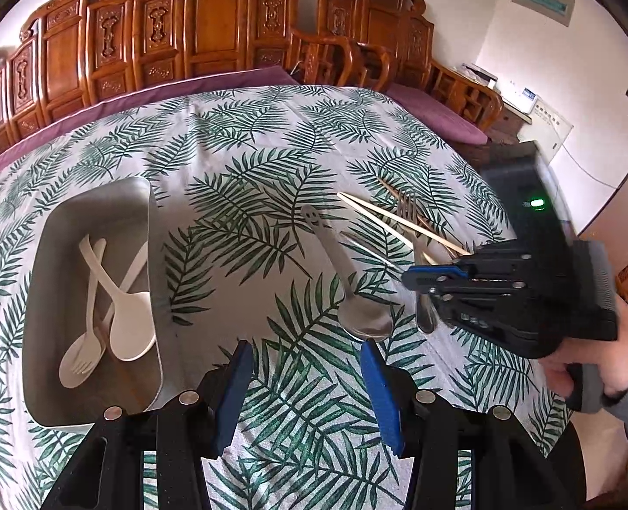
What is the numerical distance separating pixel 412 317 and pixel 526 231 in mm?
150

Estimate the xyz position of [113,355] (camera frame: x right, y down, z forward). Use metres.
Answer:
(-0.155, 0.074, 0.153)

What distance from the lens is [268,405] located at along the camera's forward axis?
16.3cm

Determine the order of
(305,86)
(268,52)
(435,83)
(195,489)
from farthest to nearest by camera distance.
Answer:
1. (435,83)
2. (268,52)
3. (305,86)
4. (195,489)

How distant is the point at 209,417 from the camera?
6.6cm

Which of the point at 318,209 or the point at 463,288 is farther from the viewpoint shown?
the point at 318,209

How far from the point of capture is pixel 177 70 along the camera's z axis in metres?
0.822

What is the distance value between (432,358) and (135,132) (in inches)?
21.04

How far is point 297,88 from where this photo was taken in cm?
52.9

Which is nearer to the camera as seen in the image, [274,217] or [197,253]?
[197,253]

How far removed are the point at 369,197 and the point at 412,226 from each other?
0.211ft

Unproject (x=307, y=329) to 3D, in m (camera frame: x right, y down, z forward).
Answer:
(-0.005, 0.058, 0.204)

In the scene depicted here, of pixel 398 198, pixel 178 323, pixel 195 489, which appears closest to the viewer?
pixel 195 489

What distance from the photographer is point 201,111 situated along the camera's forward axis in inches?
16.15

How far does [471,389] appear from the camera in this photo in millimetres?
191

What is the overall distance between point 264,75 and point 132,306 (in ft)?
3.461

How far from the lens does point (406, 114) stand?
1.841 ft

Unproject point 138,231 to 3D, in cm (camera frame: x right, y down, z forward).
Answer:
(-17.3, -2.7, 22.6)

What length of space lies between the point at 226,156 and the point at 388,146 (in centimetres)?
26.4

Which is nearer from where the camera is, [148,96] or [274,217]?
[274,217]

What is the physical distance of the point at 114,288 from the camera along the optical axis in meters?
0.175

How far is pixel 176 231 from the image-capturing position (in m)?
0.240

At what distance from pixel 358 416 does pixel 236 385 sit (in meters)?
0.120
